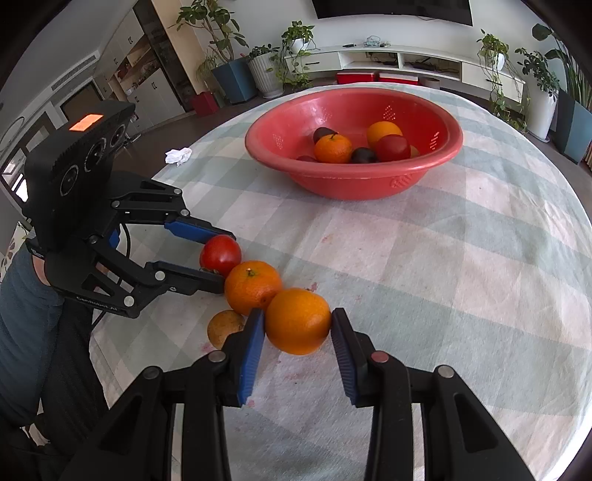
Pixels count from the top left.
What's the orange near (296, 316)'s width? Give it in centimetres. Roughly is fine.
=> 3 cm
How far is the round red tomato near (221, 254) from where the picture was taken?
A: 28 cm B: 16 cm C: 9 cm
=> B
In terms of distance to the camera, which is greater: the green-and-white checked cloth near (469, 271) or the bowl near (280, 135)?
A: the green-and-white checked cloth B: the bowl
=> B
